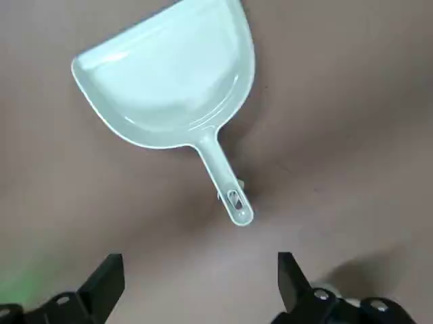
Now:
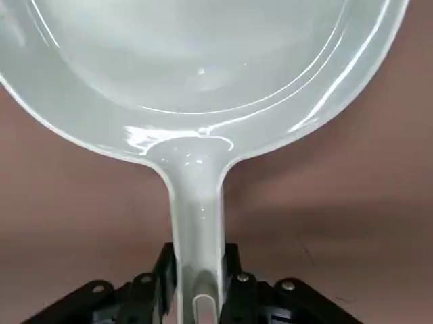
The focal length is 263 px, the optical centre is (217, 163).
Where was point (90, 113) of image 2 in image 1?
[157, 135]
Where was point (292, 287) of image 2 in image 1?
on the gripper
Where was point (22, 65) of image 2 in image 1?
[125, 125]
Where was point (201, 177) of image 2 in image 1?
[214, 142]
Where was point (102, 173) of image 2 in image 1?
[166, 166]
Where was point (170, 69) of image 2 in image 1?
[182, 104]
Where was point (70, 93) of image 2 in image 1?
[145, 130]
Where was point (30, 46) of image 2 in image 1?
[122, 117]
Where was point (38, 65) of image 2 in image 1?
[128, 123]
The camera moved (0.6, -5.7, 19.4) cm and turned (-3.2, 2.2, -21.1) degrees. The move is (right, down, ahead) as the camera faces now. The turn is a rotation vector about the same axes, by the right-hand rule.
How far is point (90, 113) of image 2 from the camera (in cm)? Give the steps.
Same point in image 1: (157, 135)
Lens distortion: small
Without the rotation = (157, 135) rotated by (3.2, -2.2, 21.1) degrees = (163, 98)
Disparity in x = 163 - 90 = 73 px
Pixels from centre = 163 - 217 = -54 px
Depth = (focal length * move right - pixels from centre * move ahead) / disparity = (263 * 0.6 - (-54) * 19.4) / 73 = (157.8 - (-1047.6)) / 73 = 1205.4 / 73 = 16.5 cm
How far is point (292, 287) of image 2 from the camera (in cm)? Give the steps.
Same point in image 1: it moves with the camera, so can't triangulate
Depth: about 9.9 cm
